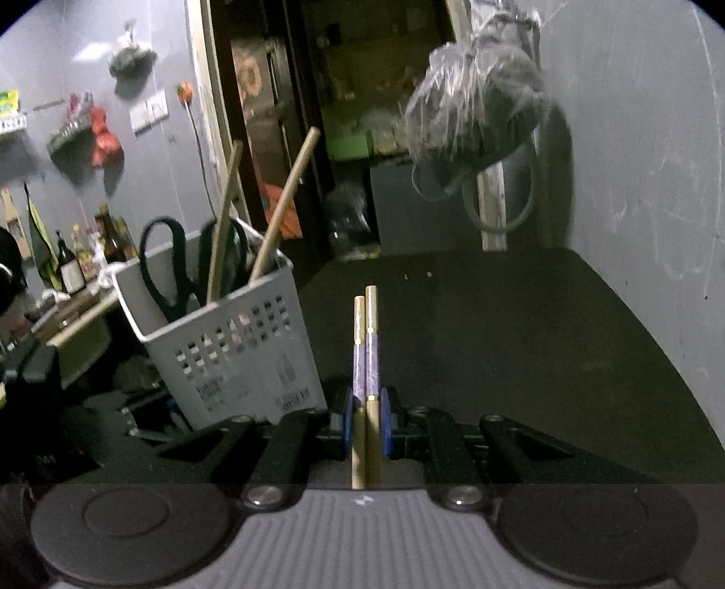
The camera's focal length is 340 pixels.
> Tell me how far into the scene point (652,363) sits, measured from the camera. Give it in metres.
0.250 metres
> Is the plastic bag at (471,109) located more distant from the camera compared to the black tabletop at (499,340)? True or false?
True
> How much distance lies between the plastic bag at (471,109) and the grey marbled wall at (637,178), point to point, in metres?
0.270 metres
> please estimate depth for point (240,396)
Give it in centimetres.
22.1 centimetres
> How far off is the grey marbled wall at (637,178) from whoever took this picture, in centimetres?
29.4 centimetres
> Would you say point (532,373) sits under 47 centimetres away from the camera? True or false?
True
